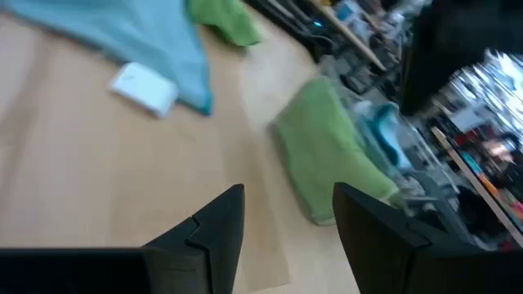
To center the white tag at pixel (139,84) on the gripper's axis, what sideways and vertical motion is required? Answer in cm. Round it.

The alignment correction needed for the white tag at pixel (139,84) in the gripper's own frame is 11 cm to the left and 3 cm up.

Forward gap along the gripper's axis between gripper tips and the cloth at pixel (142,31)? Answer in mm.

Roughly 177 mm.

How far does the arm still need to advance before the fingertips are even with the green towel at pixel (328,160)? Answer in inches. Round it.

6 in from the fingertips.

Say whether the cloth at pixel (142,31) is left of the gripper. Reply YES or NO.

YES

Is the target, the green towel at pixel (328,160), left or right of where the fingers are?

Right for the green towel at pixel (328,160).

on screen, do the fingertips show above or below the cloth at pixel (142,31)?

In the picture, the fingertips are below the cloth at pixel (142,31).

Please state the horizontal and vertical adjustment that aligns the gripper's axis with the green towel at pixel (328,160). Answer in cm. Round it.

It's 6 cm to the right and 5 cm down in the gripper's frame.

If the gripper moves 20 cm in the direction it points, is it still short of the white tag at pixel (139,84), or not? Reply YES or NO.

NO

